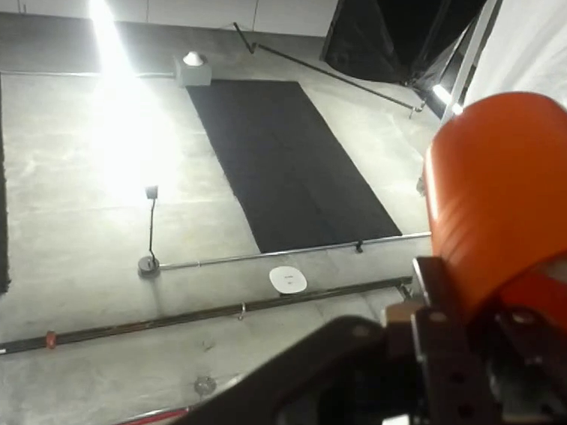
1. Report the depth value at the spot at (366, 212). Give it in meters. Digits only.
4.255
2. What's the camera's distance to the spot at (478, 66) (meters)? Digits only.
1.720
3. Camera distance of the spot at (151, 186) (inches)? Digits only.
145.8
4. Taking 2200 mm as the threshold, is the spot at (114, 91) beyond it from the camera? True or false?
true
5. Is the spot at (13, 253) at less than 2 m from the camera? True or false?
false
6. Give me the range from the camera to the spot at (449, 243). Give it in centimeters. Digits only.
15.4
